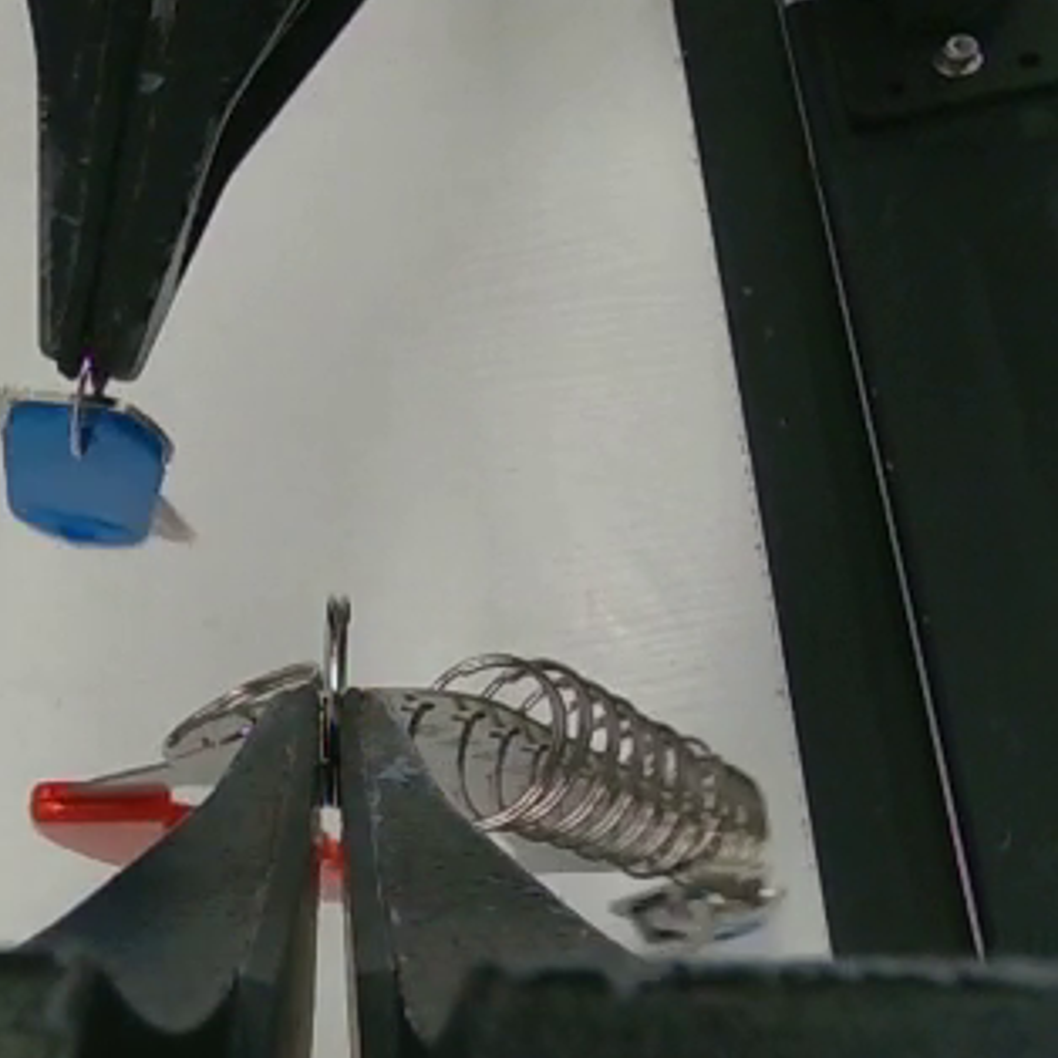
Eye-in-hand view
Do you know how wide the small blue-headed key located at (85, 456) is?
0.021 meters.
